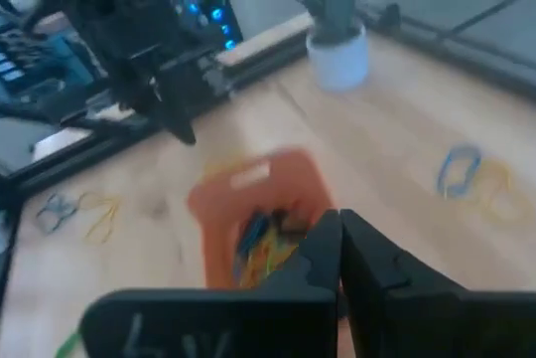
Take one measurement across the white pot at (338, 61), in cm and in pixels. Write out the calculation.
Physical size ≈ 9.5 cm
Edge pixels: (310, 63), (367, 55)
Apparent size = √((367 - 310)² + (63 - 55)²) = 58 px
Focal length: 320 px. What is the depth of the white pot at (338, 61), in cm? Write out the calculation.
Distance from the camera = focal length · physical size / apparent size = 320 · 9.5 / 58 = 52.4 cm
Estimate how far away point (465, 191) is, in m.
0.360
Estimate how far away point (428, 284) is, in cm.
6.1
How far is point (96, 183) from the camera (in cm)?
53.6
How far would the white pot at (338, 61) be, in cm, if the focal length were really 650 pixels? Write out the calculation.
Distance from the camera = focal length · physical size / apparent size = 650 · 9.5 / 58 = 106.5 cm
